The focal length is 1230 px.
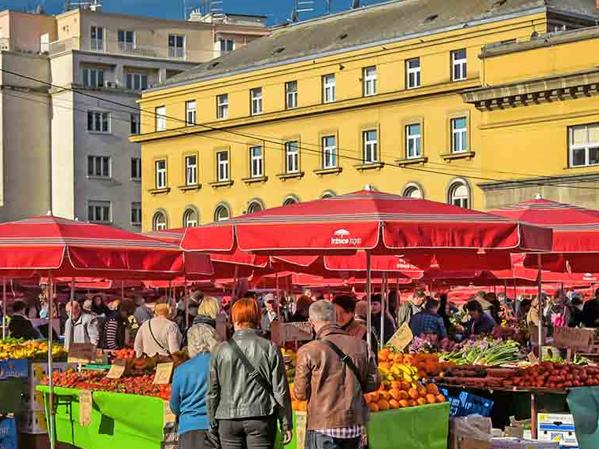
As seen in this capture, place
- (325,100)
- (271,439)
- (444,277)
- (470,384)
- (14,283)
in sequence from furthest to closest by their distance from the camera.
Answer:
(325,100), (14,283), (444,277), (470,384), (271,439)

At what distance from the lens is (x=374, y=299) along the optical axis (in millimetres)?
30977

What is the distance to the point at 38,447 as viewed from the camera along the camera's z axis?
15.6 metres

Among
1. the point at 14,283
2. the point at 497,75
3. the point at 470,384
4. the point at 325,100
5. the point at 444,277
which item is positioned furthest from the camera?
the point at 325,100

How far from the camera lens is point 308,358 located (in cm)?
945

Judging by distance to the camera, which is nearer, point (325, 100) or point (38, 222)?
point (38, 222)

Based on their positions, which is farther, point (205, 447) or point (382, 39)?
point (382, 39)

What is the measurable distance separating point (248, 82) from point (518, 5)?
1674 cm

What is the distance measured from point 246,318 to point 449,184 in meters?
45.2

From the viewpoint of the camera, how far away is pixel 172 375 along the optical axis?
36.0 feet

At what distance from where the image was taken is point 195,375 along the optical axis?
10135 mm

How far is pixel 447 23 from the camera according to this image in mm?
56291

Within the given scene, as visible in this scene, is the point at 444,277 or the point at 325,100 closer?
the point at 444,277

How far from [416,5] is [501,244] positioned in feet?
163

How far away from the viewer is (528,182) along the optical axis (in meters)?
48.7

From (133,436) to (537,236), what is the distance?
4673 millimetres

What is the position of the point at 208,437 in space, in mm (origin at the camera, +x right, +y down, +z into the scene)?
(-730, 1706, 9796)

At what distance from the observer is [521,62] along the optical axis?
49.6 metres

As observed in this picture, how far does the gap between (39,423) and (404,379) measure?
649cm

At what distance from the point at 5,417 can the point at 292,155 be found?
47.5m

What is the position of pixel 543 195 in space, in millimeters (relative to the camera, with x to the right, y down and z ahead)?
(9572, -1142, 48170)

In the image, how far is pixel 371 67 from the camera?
59.0 m

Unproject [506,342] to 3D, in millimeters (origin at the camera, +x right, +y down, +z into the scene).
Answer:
(2444, 1394, 14482)
